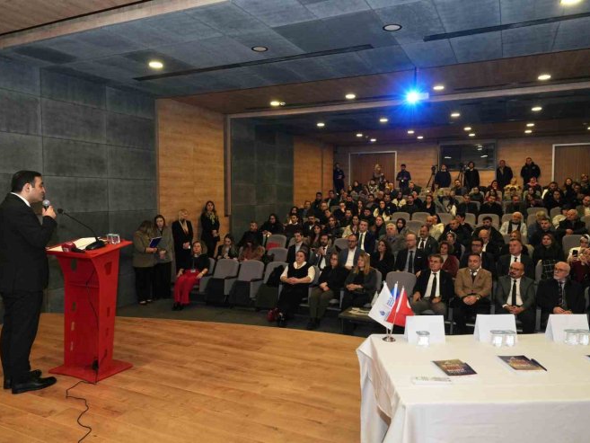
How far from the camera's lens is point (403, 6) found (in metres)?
4.07

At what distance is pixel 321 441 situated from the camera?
2867 mm

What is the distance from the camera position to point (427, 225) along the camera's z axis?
7103 millimetres

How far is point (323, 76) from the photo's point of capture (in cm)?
669

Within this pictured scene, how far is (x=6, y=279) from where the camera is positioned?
3.37 meters

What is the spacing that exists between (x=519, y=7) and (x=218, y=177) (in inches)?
274

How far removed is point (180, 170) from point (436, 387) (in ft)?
24.3

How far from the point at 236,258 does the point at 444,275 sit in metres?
3.58

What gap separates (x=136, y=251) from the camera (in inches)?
286

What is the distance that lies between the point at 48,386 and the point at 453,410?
318 cm

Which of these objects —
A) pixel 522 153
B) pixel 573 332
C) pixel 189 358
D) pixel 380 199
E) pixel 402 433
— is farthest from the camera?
pixel 522 153

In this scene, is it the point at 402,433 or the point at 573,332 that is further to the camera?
the point at 573,332

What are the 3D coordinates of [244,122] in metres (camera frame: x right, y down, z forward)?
(-1.15, -2.26, 10.43)

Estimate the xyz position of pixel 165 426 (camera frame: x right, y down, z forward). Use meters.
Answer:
(-0.87, 1.37, 3.07)

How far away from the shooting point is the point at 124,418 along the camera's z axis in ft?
10.4

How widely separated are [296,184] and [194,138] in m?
4.95

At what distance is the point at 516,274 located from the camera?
5.15 metres

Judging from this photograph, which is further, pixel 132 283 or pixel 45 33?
pixel 132 283

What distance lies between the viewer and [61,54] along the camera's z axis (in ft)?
17.9

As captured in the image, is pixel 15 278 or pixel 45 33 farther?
pixel 45 33

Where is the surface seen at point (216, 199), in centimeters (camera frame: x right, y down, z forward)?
(-168, -48, 983)

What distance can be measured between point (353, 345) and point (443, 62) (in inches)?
152

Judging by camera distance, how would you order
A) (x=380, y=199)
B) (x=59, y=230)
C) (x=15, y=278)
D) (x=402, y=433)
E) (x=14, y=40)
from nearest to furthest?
1. (x=402, y=433)
2. (x=15, y=278)
3. (x=14, y=40)
4. (x=59, y=230)
5. (x=380, y=199)
